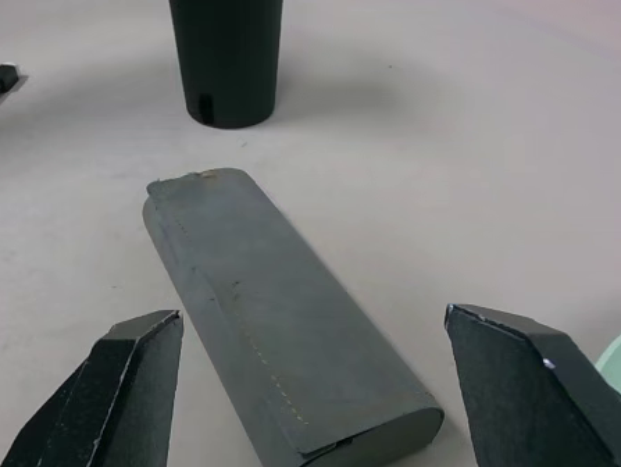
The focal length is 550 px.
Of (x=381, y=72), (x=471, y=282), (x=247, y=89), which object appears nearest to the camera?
(x=471, y=282)

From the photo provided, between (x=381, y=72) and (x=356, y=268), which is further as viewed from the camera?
(x=381, y=72)

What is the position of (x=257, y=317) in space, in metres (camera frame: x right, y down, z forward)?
(-0.018, 0.029, 0.186)

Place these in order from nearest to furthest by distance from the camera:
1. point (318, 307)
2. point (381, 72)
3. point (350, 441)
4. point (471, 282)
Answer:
point (350, 441) < point (318, 307) < point (471, 282) < point (381, 72)

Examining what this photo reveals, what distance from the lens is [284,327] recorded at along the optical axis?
182 mm

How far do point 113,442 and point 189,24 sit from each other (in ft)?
0.92

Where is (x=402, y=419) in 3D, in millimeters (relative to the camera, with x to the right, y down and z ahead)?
(26, 53, 157)

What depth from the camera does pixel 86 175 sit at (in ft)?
0.98

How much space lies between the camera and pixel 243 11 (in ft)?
0.98

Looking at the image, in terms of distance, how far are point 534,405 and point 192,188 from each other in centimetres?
19.2

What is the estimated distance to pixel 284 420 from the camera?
0.500ft

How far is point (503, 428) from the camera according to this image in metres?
0.08

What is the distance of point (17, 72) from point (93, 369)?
39.6 centimetres

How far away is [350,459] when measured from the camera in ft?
0.51

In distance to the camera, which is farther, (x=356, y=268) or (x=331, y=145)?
(x=331, y=145)

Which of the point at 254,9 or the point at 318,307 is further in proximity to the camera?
the point at 254,9

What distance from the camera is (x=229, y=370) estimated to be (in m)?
0.18

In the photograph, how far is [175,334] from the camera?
0.10 metres

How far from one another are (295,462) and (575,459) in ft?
0.30

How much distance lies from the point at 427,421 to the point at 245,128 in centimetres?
22.9

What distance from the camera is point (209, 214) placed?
9.11 inches

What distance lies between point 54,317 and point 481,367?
184 mm

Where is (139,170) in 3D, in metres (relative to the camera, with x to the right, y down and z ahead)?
(-0.096, -0.036, 0.305)
